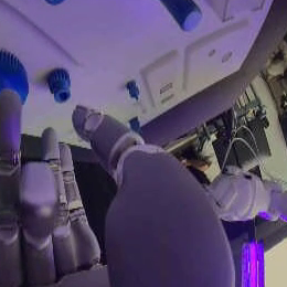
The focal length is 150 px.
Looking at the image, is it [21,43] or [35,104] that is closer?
[21,43]

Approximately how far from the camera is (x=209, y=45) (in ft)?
0.665

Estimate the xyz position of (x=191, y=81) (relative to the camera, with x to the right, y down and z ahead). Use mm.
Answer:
(92, -94, 278)

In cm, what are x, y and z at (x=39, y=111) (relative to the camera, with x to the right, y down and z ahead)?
(-11.9, -3.6, 14.8)

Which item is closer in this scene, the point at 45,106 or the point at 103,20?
the point at 103,20

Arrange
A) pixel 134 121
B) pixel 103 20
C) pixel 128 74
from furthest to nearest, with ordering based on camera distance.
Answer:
pixel 134 121
pixel 128 74
pixel 103 20

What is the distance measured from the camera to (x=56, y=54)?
0.365 feet

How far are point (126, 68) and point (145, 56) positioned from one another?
25 millimetres

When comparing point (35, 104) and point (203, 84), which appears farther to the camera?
point (203, 84)

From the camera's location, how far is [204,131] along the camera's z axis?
56.73 inches

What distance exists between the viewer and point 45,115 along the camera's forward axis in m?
0.160

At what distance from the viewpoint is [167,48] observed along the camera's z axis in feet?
0.596

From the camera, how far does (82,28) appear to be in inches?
4.20

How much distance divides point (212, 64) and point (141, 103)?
0.141 meters

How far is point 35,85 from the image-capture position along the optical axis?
0.391 ft

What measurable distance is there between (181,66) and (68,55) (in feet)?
0.552

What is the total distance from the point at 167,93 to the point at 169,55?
8.5 centimetres

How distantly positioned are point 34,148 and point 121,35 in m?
0.199

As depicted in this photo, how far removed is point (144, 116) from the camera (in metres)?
0.331

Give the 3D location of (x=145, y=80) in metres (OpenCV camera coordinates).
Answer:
(0.005, -0.074, 0.218)

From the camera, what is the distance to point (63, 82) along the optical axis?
4.84 inches

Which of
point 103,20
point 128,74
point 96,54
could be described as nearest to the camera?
point 103,20
